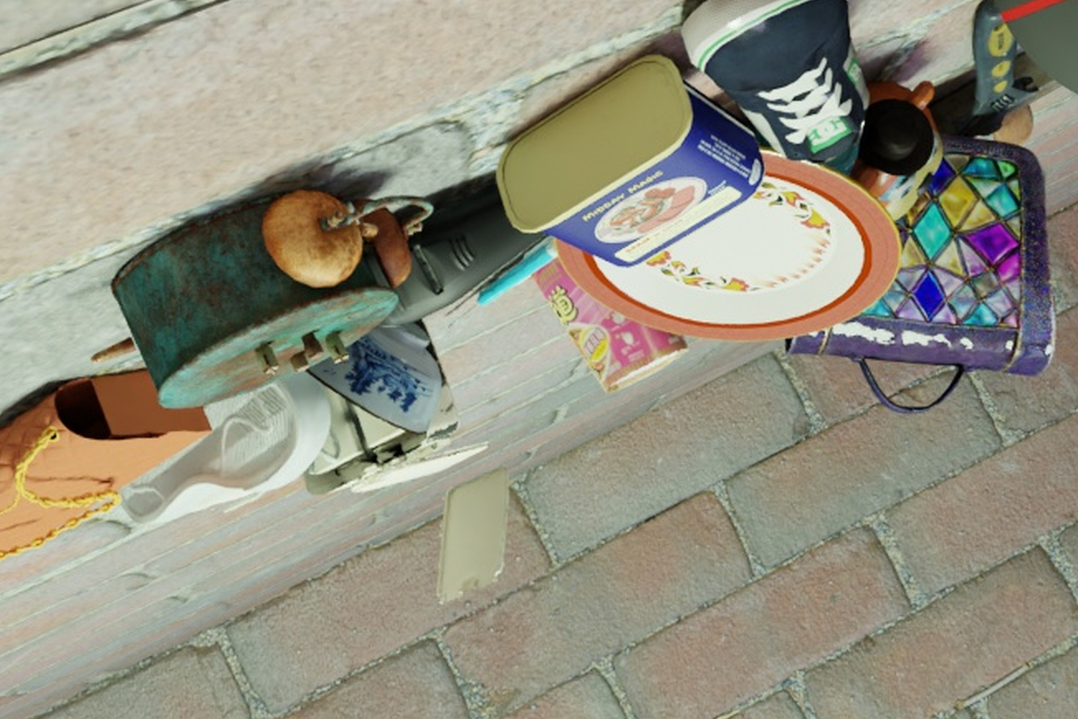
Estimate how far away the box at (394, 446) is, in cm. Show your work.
Opposite edges: (351, 345), (482, 586)
Physical size across the line of sight: about 18.3 cm
Size in pixels = sqrt((482 - 351)^2 + (586 - 345)^2) = 274 px
Focal length: about 1520 px
Depth = focal length * physical size / size in pixels = 1520 * 18.3 / 274 = 101.5 cm
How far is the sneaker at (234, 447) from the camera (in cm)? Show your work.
Opposite edges: (111, 517), (331, 427)
Physical size across the line of sight: about 15.0 cm
Size in pixels = sqrt((331 - 111)^2 + (517 - 427)^2) = 238 px
Depth = focal length * physical size / size in pixels = 1520 * 15.0 / 238 = 95.8 cm
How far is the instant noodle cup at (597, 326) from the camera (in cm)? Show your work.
Opposite edges: (535, 273), (675, 359)
Physical size across the line of sight: about 12.2 cm
Size in pixels = sqrt((675 - 535)^2 + (359 - 273)^2) = 164 px
Depth = focal length * physical size / size in pixels = 1520 * 12.2 / 164 = 113.1 cm
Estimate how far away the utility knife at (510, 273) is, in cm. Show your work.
Opposite edges: (476, 305), (554, 244)
Physical size across the line of sight: about 7.1 cm
Size in pixels = sqrt((554 - 476)^2 + (305 - 244)^2) = 99 px
Depth = focal length * physical size / size in pixels = 1520 * 7.1 / 99 = 109.0 cm
